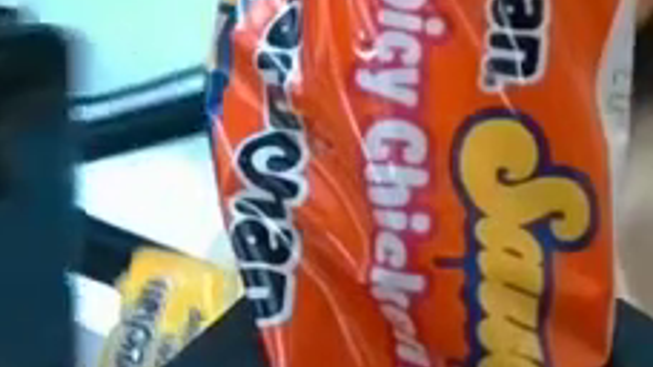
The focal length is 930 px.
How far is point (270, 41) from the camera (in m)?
0.087
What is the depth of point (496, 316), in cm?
8.0
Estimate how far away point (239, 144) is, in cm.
8.8
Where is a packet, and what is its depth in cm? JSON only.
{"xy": [425, 7], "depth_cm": 8.0}
